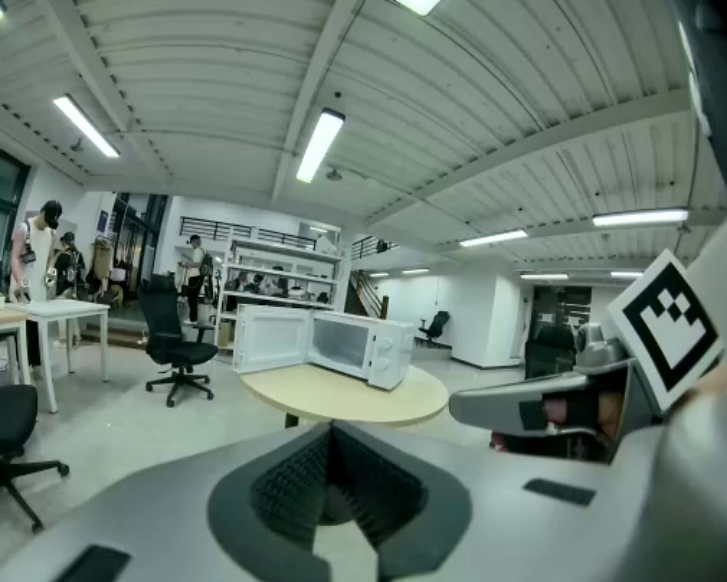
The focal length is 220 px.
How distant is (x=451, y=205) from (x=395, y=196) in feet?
3.111

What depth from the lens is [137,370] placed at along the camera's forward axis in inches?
61.91

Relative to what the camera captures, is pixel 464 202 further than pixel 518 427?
Yes

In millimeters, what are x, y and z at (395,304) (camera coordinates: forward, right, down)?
(6303, 919, 389)

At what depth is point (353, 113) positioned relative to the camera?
1889mm

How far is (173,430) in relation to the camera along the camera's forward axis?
1009mm

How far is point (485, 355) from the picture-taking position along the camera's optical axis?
4.891 meters

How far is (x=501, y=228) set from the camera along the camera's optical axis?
394.4cm

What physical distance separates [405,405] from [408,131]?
2.559 metres

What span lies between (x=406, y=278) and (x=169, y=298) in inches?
221.77

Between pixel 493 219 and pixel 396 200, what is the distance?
1.793 meters

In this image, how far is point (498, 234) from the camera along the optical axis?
3.365m

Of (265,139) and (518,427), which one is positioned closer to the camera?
(518,427)

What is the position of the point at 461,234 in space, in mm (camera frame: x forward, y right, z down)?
(4592, 2125, -1243)

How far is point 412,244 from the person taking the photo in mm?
5146

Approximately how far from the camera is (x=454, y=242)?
510.0 cm

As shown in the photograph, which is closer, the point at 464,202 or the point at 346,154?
the point at 346,154
